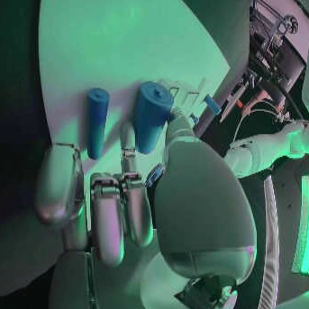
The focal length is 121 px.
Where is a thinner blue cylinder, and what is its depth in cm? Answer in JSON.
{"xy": [97, 121], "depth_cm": 7.7}
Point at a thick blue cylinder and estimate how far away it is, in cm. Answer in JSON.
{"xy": [153, 115], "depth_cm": 11.2}
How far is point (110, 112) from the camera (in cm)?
10.2
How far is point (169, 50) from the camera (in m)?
0.10
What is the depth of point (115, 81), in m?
0.09
